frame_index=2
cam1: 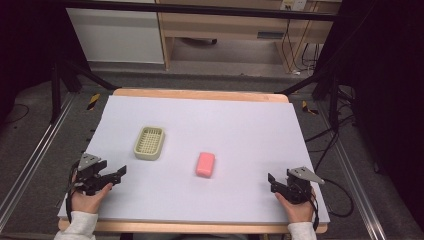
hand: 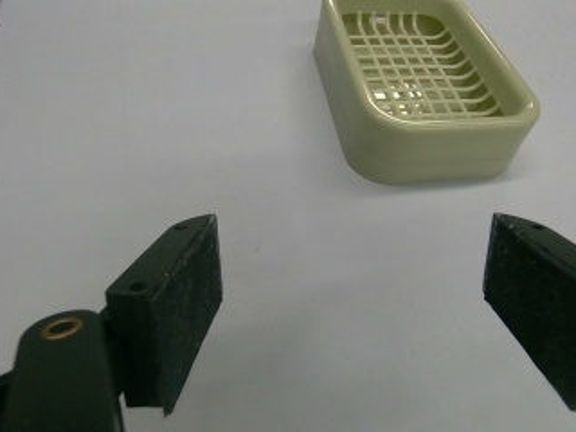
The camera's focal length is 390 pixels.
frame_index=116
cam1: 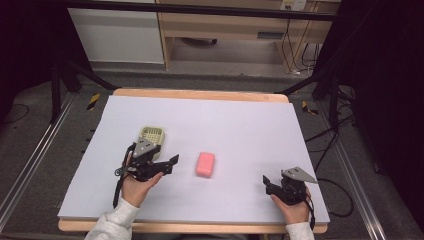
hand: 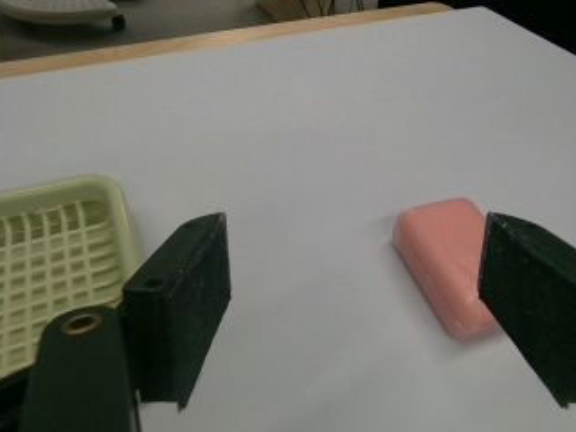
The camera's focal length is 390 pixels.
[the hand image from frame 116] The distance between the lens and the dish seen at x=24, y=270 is 201 millimetres.
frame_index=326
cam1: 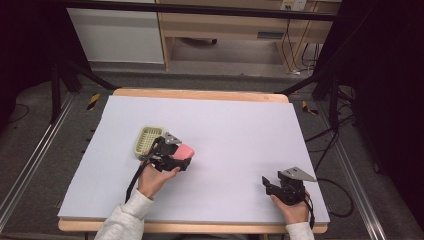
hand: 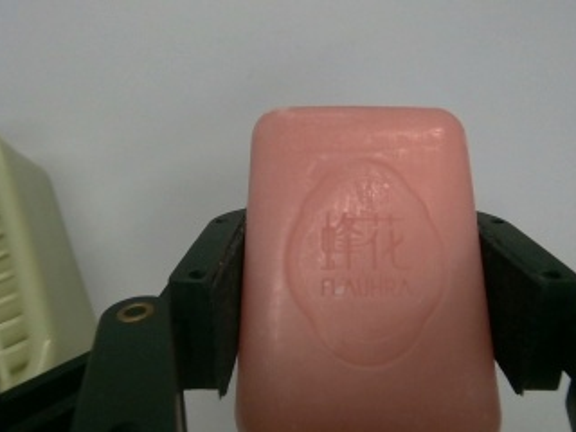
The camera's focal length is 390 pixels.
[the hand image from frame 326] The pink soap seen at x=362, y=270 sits 76 millimetres from the camera.
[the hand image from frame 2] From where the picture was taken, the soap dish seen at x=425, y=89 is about 195 millimetres away.
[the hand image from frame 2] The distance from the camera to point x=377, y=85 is 196 millimetres.
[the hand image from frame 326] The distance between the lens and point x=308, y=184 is 82 millimetres.
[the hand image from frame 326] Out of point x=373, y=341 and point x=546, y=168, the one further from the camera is point x=546, y=168.
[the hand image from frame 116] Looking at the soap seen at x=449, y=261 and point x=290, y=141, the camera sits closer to the soap seen at x=449, y=261.
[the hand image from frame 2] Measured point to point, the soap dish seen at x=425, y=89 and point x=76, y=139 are 170 millimetres apart.
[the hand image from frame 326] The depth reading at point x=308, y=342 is 74 millimetres.
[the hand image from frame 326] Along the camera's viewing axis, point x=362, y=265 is 77 millimetres out.
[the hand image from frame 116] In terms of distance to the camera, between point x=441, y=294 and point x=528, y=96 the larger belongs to point x=528, y=96.
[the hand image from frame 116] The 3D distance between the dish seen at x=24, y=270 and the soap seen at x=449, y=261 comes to 216 millimetres.
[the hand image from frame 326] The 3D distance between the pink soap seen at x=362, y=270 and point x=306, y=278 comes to 11 millimetres.
